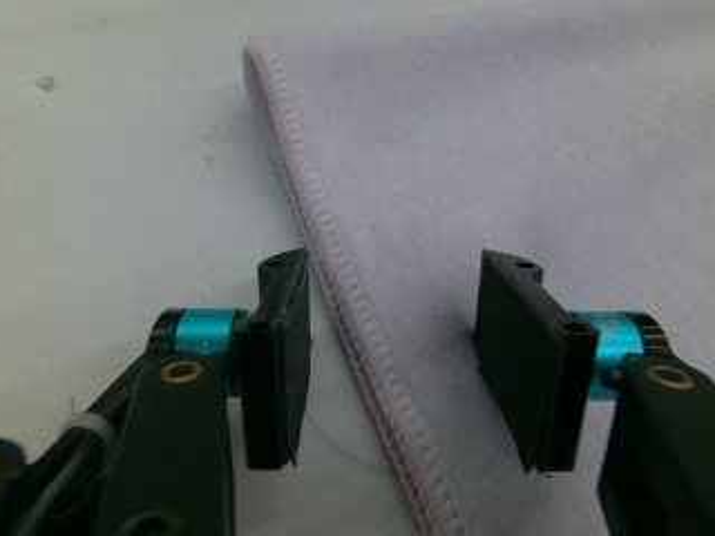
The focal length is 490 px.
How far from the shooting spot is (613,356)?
0.074 m

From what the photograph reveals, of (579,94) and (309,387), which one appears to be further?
(579,94)

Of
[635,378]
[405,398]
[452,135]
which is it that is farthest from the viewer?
[452,135]

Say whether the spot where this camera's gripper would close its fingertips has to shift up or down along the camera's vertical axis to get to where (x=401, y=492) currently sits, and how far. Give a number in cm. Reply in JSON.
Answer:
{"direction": "down", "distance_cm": 3.7}

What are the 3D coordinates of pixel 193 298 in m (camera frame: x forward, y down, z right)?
(0.110, 0.007, -0.037)

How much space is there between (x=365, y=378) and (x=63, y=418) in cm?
6.0

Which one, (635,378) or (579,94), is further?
(579,94)

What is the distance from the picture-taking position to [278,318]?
0.068 meters

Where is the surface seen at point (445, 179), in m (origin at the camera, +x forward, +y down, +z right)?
(0.117, -0.021, 0.021)

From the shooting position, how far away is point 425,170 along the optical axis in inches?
4.63

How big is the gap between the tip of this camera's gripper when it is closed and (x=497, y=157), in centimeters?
4.6

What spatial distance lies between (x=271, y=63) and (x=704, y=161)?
12.3 centimetres

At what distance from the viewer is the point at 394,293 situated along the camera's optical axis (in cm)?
9.5

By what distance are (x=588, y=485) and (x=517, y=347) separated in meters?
0.028

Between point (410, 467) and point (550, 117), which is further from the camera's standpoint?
point (550, 117)

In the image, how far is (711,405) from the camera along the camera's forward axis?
0.062 meters

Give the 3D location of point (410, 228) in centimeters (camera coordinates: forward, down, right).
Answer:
(10.4, -0.8, 1.1)

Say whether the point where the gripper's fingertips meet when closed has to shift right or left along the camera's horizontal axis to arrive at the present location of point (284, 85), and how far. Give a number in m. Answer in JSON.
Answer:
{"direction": "left", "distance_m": 0.026}

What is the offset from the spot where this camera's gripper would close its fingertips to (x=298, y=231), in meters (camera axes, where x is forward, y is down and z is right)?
(0.005, -0.015, -0.023)

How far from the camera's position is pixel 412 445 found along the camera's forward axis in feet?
0.286

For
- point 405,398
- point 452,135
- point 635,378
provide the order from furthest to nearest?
point 452,135 → point 405,398 → point 635,378

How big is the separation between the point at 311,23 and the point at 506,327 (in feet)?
0.446

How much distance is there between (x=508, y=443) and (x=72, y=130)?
134mm

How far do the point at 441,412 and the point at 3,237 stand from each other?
0.107 m

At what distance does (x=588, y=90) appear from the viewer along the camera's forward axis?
14.8cm

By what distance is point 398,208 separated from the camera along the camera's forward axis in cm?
10.7

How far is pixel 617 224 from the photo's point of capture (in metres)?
0.117
